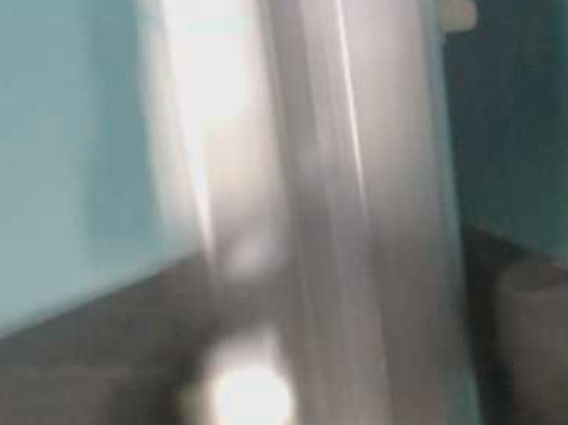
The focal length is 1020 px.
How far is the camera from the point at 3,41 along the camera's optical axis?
0.167 meters

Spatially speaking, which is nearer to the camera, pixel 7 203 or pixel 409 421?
pixel 409 421

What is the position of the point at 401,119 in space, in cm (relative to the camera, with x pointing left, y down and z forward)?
(-1.2, -1.0, 10.5)

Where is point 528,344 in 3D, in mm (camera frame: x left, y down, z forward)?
(-27, 15, 110)

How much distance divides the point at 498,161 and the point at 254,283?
68 mm

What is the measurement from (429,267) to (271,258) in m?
0.017

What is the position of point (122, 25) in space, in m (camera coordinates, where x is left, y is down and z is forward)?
(0.026, -0.030, 0.165)

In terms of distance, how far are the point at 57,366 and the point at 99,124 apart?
80 mm

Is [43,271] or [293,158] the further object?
[43,271]

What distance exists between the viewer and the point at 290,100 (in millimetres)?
105

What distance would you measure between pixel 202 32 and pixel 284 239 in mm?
23

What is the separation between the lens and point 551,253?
0.168 metres

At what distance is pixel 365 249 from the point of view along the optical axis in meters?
0.109

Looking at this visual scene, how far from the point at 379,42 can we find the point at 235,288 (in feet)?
0.100

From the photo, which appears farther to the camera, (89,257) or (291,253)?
(89,257)

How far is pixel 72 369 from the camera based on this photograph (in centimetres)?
9.5

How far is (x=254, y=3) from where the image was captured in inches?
4.03

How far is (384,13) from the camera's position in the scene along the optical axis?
0.336ft

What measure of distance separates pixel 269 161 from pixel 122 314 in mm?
23

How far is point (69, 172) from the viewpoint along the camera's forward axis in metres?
0.173

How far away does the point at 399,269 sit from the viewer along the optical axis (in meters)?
0.109
